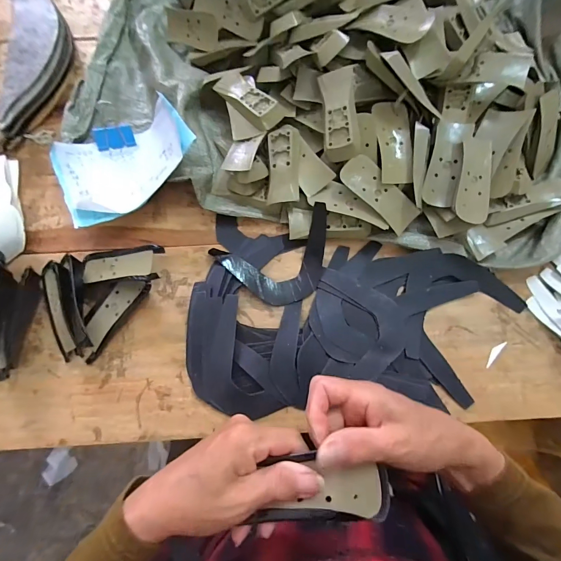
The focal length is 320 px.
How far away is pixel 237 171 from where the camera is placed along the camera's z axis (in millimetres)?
420

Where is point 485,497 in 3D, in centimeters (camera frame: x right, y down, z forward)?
(15.8, 16.7, 24.9)

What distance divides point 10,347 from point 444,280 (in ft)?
1.734

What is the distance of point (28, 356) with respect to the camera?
38.7cm

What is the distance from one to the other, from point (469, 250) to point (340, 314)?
18.2 centimetres

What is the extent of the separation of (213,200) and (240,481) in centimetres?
33.4

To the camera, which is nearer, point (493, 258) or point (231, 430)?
point (231, 430)

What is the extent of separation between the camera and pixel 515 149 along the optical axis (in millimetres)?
383

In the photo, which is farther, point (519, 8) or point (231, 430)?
point (519, 8)

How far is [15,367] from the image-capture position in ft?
1.239

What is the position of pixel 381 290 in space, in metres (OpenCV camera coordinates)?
(0.128, 0.013, 0.407)

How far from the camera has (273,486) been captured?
0.218m

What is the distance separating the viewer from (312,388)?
251 mm

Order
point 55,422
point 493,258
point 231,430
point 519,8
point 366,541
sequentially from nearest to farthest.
point 231,430 < point 366,541 < point 55,422 < point 493,258 < point 519,8

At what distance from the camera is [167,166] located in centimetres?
40.6

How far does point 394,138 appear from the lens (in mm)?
398

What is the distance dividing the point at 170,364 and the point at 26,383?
0.166 metres

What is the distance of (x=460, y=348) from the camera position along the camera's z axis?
393mm

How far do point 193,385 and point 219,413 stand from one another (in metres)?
0.044

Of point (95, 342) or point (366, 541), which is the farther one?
point (95, 342)

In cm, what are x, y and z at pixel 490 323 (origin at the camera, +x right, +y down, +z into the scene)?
(26.2, 5.4, 40.2)

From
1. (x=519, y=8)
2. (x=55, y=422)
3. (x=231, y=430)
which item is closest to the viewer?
(x=231, y=430)

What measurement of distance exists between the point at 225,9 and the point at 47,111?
30.5 cm
